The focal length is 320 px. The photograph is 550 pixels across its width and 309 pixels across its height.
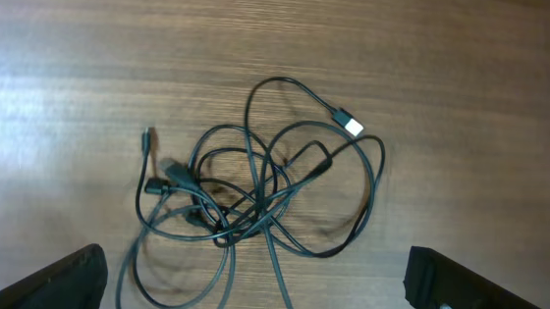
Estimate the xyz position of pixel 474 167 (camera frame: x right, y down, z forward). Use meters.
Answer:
(0.202, 0.013, 0.330)

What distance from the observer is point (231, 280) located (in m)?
0.29

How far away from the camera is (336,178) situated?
0.31 meters

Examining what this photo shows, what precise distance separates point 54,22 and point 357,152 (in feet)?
1.02

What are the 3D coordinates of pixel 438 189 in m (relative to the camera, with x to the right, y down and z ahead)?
(0.162, 0.035, 0.324)

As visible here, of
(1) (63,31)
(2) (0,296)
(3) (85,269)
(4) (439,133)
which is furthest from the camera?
(4) (439,133)

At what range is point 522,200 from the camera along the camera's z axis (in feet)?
1.10

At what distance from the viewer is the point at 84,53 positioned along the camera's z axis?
28.4 centimetres

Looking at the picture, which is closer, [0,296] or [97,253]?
[0,296]

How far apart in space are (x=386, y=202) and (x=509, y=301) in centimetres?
25.9

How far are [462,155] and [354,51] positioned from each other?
0.15m

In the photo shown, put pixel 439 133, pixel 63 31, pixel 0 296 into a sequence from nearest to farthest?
pixel 0 296 → pixel 63 31 → pixel 439 133

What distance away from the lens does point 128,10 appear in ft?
0.95

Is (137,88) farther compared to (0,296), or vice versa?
(137,88)

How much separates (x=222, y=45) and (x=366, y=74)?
0.14 m

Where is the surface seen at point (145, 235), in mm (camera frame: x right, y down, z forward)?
(-117, 74, 286)

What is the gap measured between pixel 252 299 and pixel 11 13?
346 millimetres

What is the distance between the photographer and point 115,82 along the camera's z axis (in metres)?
0.29

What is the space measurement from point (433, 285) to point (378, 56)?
0.28 m

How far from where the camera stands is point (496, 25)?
0.34 m

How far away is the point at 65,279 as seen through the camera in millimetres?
73

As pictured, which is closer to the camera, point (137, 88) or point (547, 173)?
point (137, 88)

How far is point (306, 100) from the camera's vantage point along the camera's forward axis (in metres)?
0.31
